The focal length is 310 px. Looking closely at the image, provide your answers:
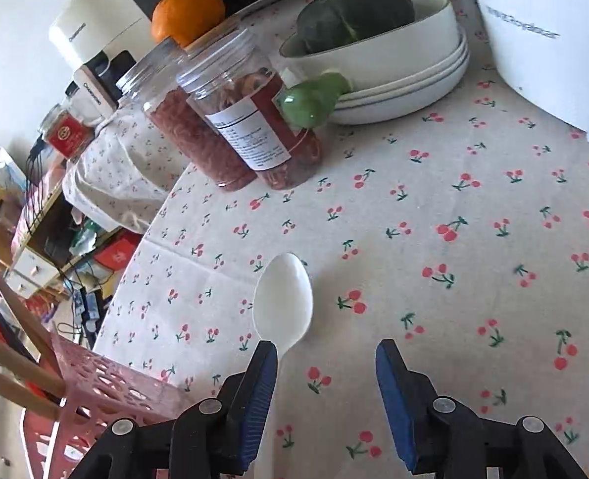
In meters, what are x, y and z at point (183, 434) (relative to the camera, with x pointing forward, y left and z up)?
(0.064, 0.031, -0.049)

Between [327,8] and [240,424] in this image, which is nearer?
[240,424]

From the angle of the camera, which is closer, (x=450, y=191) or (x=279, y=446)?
(x=279, y=446)

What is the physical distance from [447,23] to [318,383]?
0.246 meters

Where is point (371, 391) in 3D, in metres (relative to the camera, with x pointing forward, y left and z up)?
(0.123, -0.034, -0.069)

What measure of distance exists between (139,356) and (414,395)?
0.230 m

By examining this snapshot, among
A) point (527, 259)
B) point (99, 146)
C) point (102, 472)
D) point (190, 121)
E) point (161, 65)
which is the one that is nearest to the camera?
point (102, 472)

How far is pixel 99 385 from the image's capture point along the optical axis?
104mm

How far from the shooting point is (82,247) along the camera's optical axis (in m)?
0.792

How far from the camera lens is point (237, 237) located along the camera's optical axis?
0.233 metres

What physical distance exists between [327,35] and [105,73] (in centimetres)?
45.3

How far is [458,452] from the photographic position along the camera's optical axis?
0.051 metres

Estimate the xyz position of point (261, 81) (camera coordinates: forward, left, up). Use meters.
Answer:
(0.177, 0.023, 0.101)

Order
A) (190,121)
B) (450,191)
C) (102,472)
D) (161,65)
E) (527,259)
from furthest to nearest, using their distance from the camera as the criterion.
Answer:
(190,121), (161,65), (450,191), (527,259), (102,472)

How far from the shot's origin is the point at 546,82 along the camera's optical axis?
0.120m

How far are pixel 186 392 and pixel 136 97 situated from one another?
0.724 feet

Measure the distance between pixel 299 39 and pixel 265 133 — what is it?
0.330 feet

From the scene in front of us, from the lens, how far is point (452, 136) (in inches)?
7.17

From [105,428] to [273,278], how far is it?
123 millimetres

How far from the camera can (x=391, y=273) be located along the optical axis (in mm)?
152

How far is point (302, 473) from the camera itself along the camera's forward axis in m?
0.114

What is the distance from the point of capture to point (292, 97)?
173 millimetres
